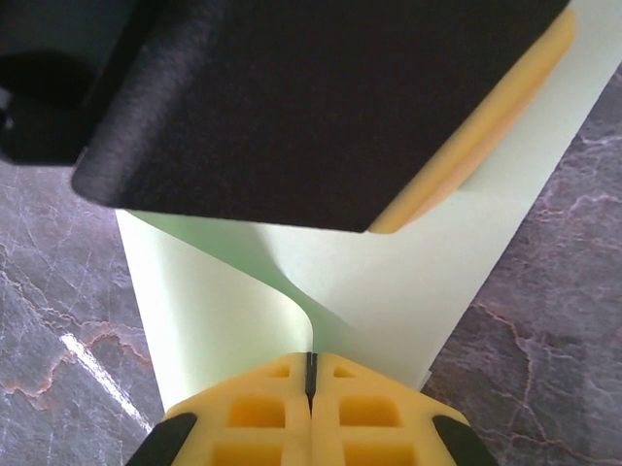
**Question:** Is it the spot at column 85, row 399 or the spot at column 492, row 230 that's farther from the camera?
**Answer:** the spot at column 85, row 399

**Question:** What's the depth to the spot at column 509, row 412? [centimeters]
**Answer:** 8.1 cm

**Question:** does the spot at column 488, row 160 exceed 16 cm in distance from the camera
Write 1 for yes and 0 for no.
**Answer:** 0

